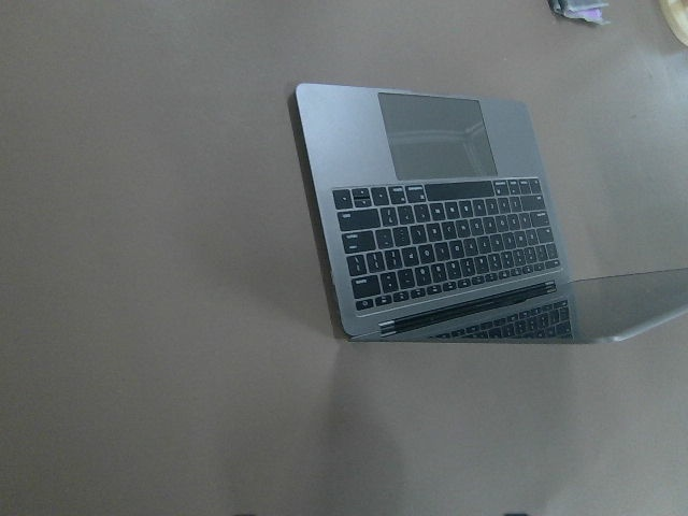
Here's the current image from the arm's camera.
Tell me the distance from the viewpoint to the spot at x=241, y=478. 0.318 meters
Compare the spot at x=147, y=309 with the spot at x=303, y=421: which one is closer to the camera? the spot at x=147, y=309
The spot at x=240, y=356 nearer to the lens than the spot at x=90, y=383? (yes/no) no
